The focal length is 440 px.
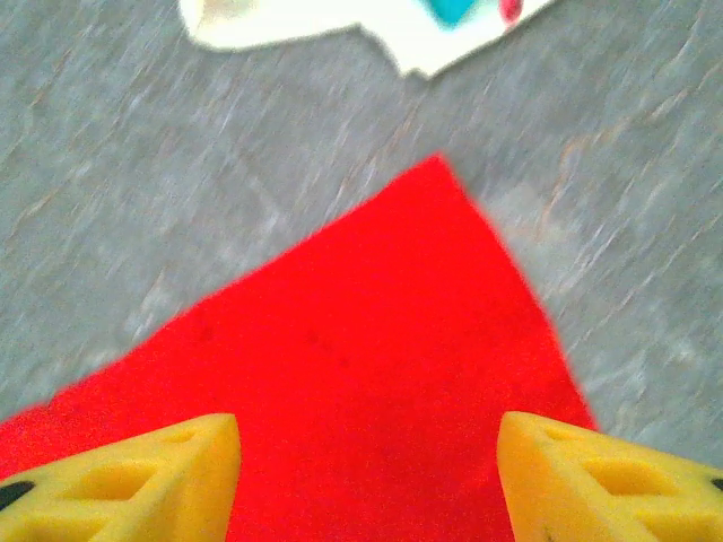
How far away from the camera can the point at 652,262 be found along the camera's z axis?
0.154 m

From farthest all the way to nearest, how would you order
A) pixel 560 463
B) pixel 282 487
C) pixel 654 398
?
pixel 282 487, pixel 654 398, pixel 560 463

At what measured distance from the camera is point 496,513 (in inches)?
6.10

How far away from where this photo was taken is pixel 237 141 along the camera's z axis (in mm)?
196

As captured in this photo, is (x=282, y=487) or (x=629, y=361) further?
(x=282, y=487)

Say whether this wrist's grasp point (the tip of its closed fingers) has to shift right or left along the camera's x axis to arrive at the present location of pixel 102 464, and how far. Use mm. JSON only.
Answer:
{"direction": "left", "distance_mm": 42}

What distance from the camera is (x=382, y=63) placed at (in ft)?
0.607

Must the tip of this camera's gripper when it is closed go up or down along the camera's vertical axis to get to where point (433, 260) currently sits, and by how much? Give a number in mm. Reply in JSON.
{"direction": "up", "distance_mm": 38}

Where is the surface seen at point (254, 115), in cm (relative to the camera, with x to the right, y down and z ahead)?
(-5.0, -6.7, 19.6)

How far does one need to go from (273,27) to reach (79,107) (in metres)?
0.109

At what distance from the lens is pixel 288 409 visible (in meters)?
0.176

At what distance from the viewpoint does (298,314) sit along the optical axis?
0.588ft

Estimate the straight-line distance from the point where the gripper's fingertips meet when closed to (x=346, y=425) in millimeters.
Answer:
81

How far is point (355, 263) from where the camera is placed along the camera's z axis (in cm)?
17.6

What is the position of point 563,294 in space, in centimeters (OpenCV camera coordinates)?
(7.2, 1.0, 16.0)

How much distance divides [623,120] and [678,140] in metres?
0.020

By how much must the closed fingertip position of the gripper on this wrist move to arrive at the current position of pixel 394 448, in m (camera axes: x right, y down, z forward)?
(0.010, 0.033, 0.072)

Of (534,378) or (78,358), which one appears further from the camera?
(78,358)

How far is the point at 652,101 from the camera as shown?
0.160 m

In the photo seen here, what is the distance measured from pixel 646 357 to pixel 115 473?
0.160 meters

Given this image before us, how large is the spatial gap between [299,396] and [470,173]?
111 mm

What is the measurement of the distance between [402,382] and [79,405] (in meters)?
0.147

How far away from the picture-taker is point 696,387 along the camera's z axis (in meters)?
0.147

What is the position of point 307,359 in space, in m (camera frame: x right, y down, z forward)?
(-0.023, 0.037, 0.176)

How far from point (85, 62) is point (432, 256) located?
0.201 metres

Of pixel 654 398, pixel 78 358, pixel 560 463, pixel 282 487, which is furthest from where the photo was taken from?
pixel 78 358

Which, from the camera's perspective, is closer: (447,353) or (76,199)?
(447,353)
